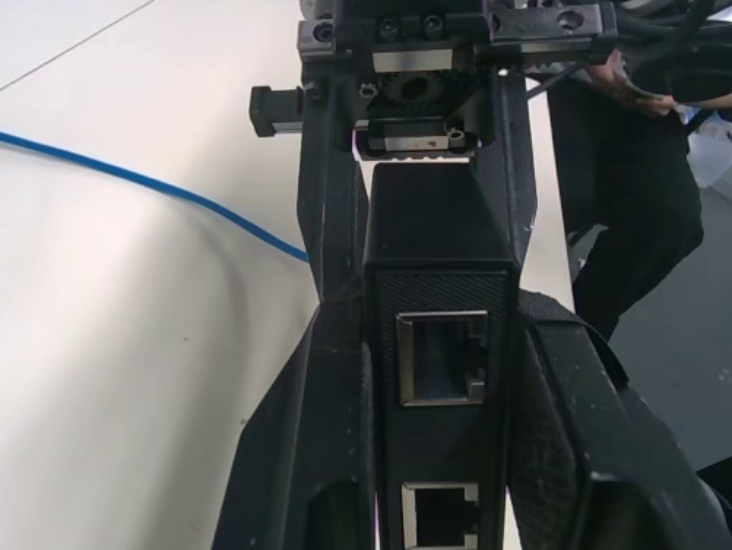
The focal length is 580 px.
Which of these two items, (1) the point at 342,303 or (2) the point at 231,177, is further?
(2) the point at 231,177

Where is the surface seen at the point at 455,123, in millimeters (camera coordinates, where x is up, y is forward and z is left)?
(39, 147, -23)

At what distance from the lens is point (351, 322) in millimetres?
79

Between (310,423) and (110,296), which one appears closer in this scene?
(310,423)

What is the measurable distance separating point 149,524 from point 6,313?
0.110 metres

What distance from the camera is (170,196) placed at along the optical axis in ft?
1.052

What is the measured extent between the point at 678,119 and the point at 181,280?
93.8cm

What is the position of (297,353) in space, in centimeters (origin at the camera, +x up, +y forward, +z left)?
(-1.0, 7.5, 0.9)

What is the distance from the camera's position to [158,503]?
0.689ft

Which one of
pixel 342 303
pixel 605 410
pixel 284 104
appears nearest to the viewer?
pixel 605 410

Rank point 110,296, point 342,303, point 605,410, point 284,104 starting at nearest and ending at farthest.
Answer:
point 605,410, point 342,303, point 284,104, point 110,296

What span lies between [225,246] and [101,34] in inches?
9.62

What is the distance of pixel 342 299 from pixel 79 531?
0.546 ft

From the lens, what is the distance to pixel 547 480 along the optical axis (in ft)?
0.215

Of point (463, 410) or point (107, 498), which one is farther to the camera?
point (107, 498)

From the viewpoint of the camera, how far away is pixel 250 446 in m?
0.065

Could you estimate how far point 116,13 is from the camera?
1.512ft

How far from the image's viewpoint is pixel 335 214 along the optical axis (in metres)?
0.136

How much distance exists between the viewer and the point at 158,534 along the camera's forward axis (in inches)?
8.00

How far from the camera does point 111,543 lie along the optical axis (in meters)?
0.197

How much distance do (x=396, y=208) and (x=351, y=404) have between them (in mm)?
35

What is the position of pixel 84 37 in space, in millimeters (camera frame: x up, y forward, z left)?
(176, 420, 208)

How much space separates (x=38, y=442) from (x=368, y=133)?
0.167 metres
